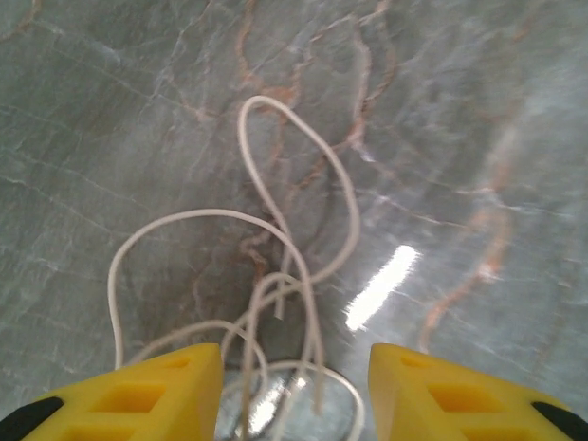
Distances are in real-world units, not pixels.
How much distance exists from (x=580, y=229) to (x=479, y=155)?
49mm

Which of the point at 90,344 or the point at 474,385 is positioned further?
the point at 90,344

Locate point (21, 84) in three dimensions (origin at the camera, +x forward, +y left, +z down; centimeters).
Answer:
(10.2, 7.6, -3.8)

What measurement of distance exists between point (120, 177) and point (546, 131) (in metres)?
0.143

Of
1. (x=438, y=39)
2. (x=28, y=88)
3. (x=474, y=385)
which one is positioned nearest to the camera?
(x=474, y=385)

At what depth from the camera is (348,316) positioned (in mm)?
122

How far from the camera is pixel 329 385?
122 mm

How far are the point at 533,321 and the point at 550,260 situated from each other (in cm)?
2.3

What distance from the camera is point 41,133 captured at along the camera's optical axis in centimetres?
10.4

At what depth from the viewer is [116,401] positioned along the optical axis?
7.0 centimetres

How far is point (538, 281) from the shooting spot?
0.438 feet

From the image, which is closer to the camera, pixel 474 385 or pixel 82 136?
pixel 474 385

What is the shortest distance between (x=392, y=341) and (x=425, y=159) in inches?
2.43

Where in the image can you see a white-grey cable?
(275, 232)

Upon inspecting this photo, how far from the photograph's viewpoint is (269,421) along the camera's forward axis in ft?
0.390

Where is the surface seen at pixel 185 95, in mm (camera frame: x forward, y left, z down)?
(110, 32, -37)

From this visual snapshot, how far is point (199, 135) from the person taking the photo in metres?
0.111

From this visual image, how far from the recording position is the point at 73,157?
0.346 ft
